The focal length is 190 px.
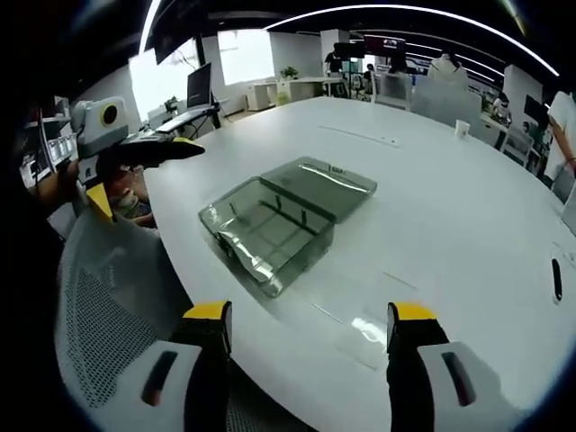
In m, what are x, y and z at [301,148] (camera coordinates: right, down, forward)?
(-0.005, -0.191, 0.479)

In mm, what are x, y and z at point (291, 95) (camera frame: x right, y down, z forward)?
(-274, -2677, 3460)

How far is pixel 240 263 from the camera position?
224mm

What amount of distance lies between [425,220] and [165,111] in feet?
10.055

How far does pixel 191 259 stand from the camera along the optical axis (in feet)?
0.809

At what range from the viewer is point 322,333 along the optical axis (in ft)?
0.552

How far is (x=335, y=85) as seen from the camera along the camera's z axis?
351.3 cm

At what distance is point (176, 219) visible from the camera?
31.8cm

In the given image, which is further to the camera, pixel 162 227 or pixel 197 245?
pixel 162 227

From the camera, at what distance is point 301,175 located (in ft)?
1.104

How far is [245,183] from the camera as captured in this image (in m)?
0.294

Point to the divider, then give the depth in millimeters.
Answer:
(355, 315), 178 millimeters

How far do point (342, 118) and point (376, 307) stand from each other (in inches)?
28.37

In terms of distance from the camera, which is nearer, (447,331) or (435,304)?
(447,331)

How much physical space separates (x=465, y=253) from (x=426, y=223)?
0.278 feet

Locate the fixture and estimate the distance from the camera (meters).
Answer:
(283, 220), 0.287 meters

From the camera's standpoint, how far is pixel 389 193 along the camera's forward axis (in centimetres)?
31.6

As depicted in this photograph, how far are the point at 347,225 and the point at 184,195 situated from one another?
0.363m

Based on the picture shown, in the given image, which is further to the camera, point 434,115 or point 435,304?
point 434,115
